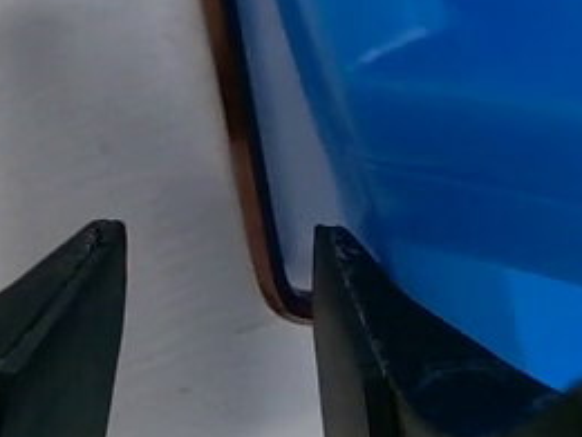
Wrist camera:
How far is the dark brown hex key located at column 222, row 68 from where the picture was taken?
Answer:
roughly 15.8 cm
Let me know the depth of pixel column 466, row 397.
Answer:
roughly 7.9 cm
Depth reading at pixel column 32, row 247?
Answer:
roughly 16.6 cm
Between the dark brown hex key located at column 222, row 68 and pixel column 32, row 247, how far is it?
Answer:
roughly 5.0 cm
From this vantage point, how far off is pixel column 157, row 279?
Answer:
roughly 17.7 cm
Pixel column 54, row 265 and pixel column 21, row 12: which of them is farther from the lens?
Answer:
pixel column 21, row 12
